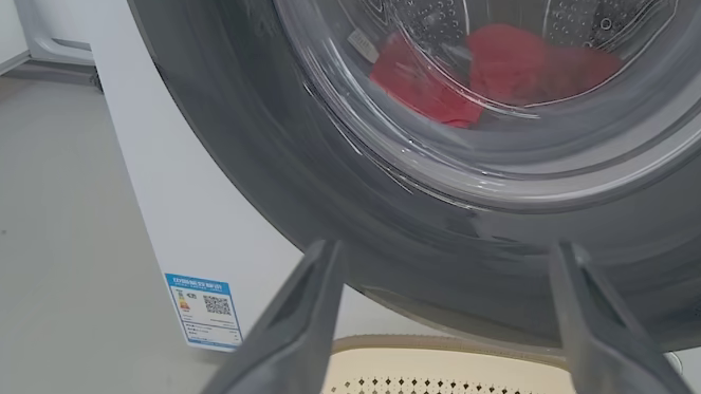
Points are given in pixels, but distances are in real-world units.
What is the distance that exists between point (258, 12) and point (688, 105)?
0.996 feet

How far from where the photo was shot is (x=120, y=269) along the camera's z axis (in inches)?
30.22

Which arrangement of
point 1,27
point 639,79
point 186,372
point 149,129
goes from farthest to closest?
1. point 1,27
2. point 186,372
3. point 149,129
4. point 639,79

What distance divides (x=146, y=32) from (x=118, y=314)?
434 millimetres

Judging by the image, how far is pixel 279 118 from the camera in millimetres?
389

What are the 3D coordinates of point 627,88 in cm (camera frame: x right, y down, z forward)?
(20.7, -8.3, 35.6)

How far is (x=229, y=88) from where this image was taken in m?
0.385

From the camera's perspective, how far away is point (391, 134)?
1.296 ft

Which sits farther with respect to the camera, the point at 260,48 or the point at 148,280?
the point at 148,280

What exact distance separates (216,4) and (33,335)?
1.675 feet

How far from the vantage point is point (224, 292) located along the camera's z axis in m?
0.546

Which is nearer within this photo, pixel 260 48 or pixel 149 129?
pixel 260 48

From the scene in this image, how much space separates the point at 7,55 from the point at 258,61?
98.8 centimetres

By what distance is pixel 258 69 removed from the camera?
0.382 meters

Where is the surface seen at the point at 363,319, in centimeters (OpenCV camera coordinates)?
(1.3, 11.8, 50.0)

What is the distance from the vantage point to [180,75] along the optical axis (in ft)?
1.277

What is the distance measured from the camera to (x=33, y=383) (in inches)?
24.26
